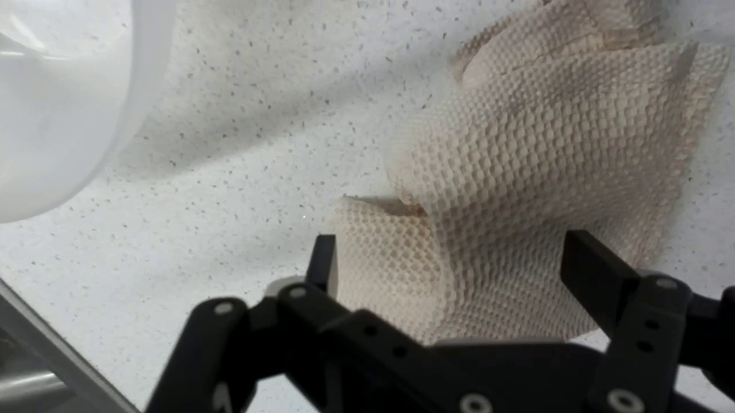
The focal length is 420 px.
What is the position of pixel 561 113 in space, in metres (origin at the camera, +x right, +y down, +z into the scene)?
(0.076, -0.037, 0.167)

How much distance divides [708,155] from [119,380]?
456mm

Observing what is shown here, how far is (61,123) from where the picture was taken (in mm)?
205

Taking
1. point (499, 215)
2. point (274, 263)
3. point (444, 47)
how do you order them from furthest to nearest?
point (274, 263) → point (444, 47) → point (499, 215)

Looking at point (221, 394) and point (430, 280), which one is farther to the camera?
point (430, 280)

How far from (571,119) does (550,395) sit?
0.120m

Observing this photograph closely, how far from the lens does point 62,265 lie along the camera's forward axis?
29.9 cm

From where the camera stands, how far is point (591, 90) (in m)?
0.172

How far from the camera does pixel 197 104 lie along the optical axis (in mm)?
228

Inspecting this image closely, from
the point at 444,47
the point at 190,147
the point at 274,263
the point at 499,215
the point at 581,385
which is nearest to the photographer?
the point at 581,385

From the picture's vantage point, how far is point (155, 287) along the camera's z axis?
30.4 centimetres

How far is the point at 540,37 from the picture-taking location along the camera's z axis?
18.1 cm

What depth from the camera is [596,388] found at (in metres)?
0.073

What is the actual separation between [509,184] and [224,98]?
15.4cm

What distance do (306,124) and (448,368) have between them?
0.176 metres

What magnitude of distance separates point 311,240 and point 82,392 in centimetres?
27.8

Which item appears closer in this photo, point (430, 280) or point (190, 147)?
point (430, 280)

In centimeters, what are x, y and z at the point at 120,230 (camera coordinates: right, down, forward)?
(-16.5, 1.6, 27.9)

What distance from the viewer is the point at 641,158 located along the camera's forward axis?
0.582 ft

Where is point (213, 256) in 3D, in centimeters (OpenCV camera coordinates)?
(-10.6, 3.3, 28.4)

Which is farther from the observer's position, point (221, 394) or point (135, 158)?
point (135, 158)

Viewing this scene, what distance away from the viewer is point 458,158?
16.0 centimetres

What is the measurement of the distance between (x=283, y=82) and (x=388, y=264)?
10.8 centimetres
